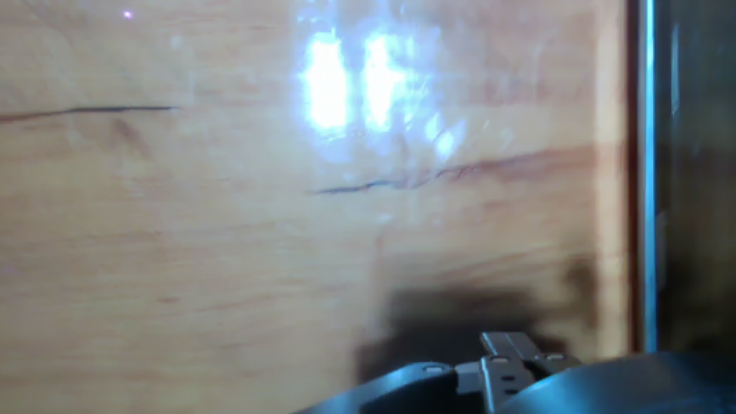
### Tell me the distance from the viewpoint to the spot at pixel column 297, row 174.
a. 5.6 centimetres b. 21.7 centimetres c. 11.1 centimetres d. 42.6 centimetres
d. 42.6 centimetres

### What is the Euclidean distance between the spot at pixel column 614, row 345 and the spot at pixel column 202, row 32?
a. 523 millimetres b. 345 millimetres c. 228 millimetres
b. 345 millimetres

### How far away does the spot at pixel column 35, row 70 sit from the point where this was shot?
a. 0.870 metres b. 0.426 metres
b. 0.426 metres

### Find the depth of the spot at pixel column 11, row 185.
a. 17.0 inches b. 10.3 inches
a. 17.0 inches

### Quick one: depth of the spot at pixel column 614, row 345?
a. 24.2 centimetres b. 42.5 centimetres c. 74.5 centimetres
b. 42.5 centimetres

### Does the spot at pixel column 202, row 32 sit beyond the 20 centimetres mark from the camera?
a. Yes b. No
a. Yes

